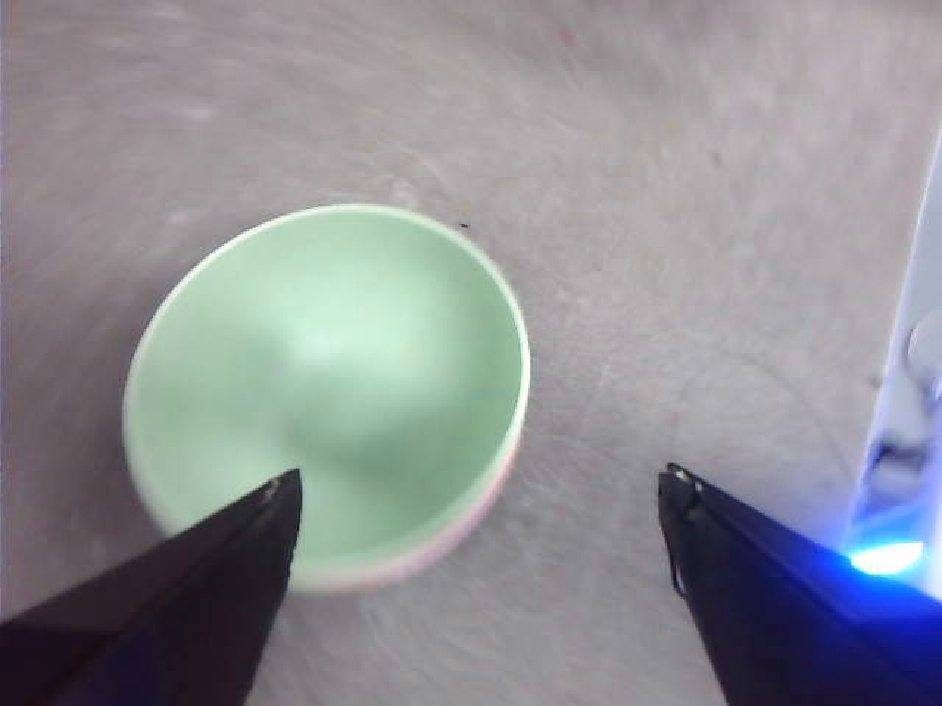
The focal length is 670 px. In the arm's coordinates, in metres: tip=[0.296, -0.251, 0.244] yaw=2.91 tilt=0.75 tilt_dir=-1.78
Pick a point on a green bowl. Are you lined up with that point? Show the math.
Green bowl: at (345, 346)
Spot straight below the gripper: (495, 588)
Offset right in the picture ≈ -0.077 m
Offset up in the picture ≈ 0.118 m
Picture right, in the arm's axes = (cos(yaw), sin(yaw)) = (cos(2.91), sin(2.91)) = (-0.973, 0.230)
Picture up, in the arm's axes = (-sin(yaw), cos(yaw)) = (-0.230, -0.973)
Move = offset right × picture right + offset up × picture up = -0.077 × (-0.973, 0.230) + 0.118 × (-0.230, -0.973) = (0.048, -0.133) m
New position = tip + move = (0.296, -0.251) + (0.048, -0.133) = (0.344, -0.384) m
Distance to move = √(0.048² + (-0.133)²) = 0.141 m
Lined up (within 0.02 m)? 0.141 ≥ 0.02, so no
